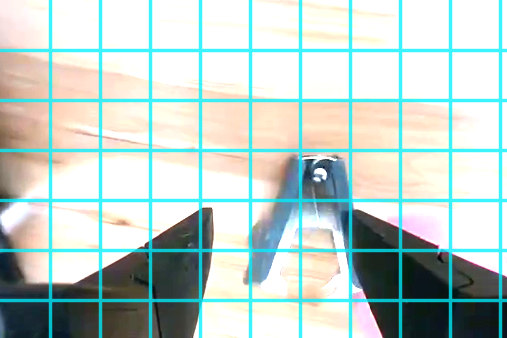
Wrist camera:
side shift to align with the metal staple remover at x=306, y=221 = right 1.3 cm
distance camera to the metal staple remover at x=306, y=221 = 12.9 cm
